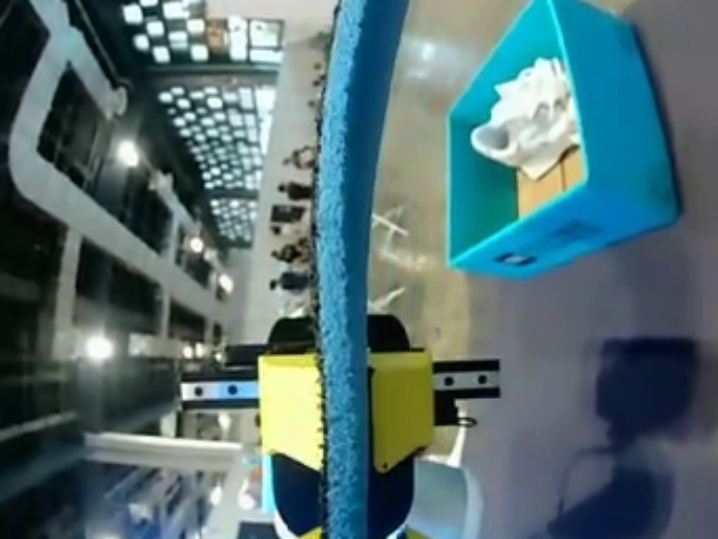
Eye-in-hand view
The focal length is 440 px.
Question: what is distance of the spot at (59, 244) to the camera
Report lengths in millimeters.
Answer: About 5483 millimeters.

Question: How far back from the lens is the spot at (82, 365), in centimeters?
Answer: About 587.2 centimeters from the camera.

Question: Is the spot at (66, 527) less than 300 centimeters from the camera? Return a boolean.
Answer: False

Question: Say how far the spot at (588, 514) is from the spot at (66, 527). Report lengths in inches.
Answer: 288.7 inches

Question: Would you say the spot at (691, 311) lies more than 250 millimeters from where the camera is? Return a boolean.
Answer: True

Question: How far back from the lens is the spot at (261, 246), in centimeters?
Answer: It's about 730.2 centimeters away.

